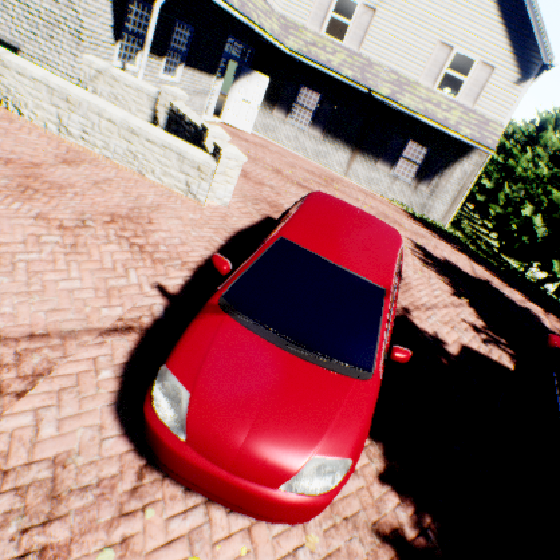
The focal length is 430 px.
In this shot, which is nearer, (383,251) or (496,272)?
(383,251)

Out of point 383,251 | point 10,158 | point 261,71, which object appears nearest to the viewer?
point 383,251

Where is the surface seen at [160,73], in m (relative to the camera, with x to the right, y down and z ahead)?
(-3.34, -5.85, 12.80)

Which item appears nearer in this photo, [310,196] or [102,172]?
[310,196]

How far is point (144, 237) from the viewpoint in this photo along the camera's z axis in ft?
20.0

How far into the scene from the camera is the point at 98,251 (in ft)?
18.2

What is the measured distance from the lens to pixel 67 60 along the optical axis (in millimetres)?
10160

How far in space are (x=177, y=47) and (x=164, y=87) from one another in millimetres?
4741

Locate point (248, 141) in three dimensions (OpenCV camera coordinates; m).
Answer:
(-1.11, -5.20, 16.60)

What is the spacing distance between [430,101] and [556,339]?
13183 millimetres

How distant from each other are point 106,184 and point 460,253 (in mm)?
10221

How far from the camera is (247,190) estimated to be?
351 inches

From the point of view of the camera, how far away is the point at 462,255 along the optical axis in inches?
508

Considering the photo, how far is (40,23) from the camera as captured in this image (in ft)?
33.2

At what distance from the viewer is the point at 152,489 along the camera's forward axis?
3569mm

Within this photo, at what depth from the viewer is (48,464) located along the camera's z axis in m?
3.50

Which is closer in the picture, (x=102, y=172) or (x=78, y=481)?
(x=78, y=481)

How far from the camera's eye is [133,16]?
37.2 feet

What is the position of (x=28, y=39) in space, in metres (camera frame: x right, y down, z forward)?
(-5.53, -5.32, 10.31)

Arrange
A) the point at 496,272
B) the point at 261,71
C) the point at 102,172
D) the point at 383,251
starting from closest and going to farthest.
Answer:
the point at 383,251 → the point at 102,172 → the point at 496,272 → the point at 261,71

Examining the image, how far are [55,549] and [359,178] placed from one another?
17.5 meters

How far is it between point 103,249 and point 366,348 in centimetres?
355

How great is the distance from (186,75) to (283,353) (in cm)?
1277
